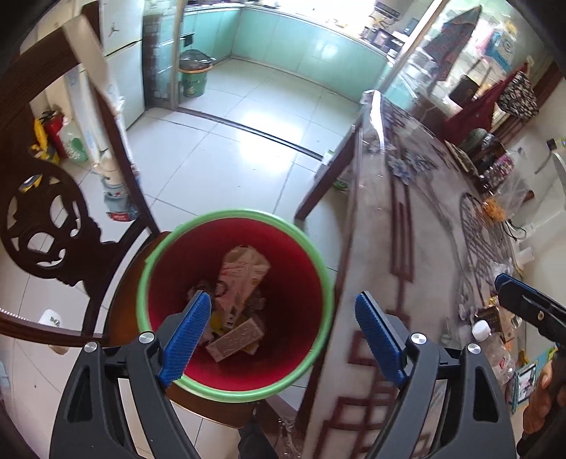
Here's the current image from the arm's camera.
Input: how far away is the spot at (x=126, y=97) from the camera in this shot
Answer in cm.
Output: Roughly 88.8 cm.
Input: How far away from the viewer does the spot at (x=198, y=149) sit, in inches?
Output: Maybe 45.4 in.
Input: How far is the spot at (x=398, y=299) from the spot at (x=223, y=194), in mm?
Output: Approximately 1006 mm.
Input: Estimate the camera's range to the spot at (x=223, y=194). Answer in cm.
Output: Somewhere near 107.1 cm.
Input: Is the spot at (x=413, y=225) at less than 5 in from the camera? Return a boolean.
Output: false
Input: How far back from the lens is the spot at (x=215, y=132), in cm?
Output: Roughly 125.2 cm.
